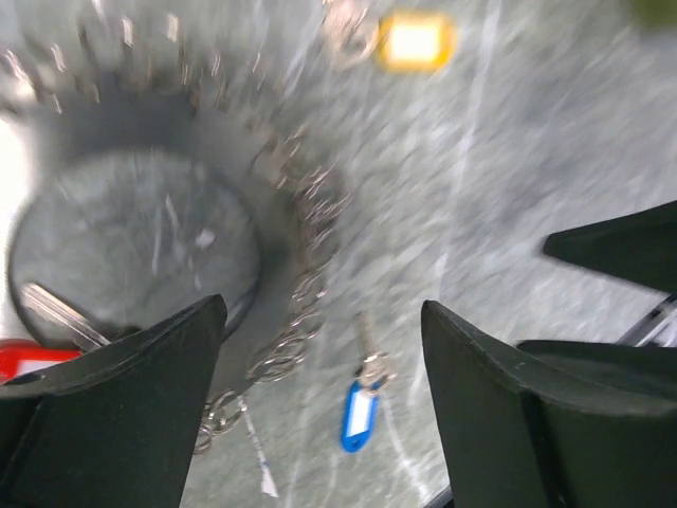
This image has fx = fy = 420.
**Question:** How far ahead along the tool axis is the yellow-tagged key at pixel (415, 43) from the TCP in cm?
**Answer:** 11.8 cm.

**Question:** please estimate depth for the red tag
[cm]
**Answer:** 13.8 cm.

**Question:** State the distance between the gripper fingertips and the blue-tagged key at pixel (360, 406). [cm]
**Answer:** 11.3 cm.

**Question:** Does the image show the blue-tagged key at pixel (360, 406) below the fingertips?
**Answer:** Yes.

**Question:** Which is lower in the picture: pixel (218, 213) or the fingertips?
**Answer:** The fingertips.

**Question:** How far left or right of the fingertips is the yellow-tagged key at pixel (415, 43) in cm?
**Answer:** 4.1 cm to the right.

